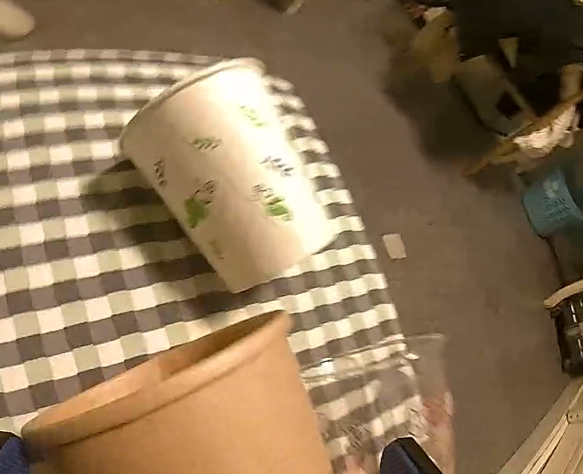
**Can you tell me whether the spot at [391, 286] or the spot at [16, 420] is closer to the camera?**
the spot at [16, 420]

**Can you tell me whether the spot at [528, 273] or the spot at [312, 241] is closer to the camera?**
the spot at [312, 241]

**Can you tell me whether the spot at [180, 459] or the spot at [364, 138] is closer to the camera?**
the spot at [180, 459]

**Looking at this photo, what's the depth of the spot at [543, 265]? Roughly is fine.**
roughly 1872 mm

